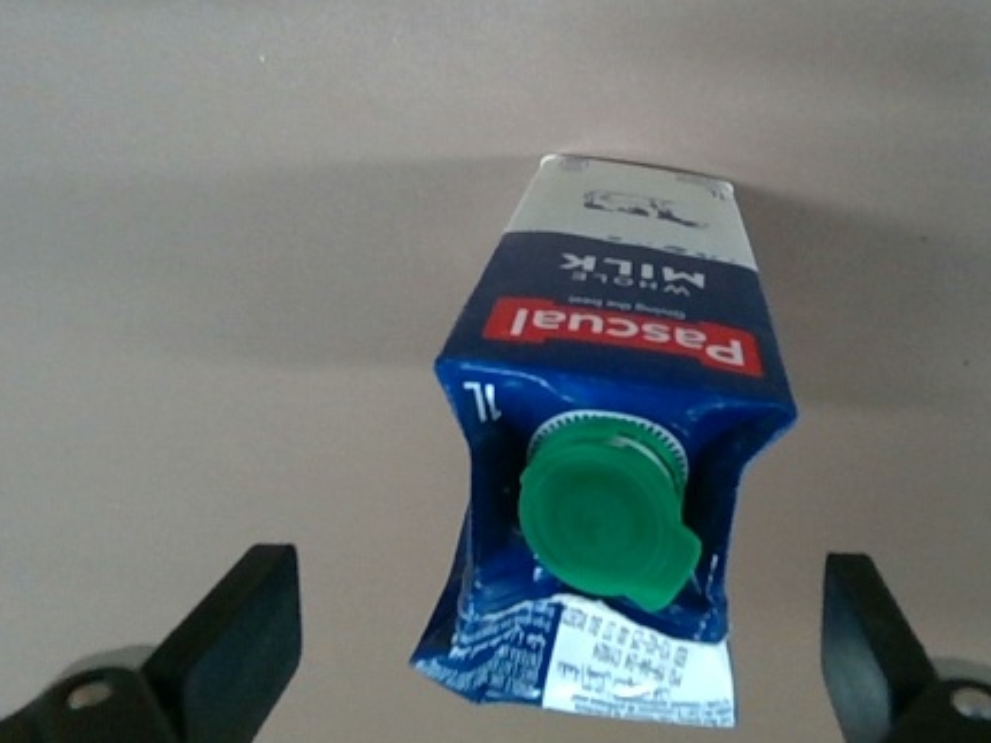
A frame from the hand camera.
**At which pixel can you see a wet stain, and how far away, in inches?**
I can't find the wet stain in this picture.

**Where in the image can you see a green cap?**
(608, 509)

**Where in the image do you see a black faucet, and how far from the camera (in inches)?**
There isn't a black faucet in this view.

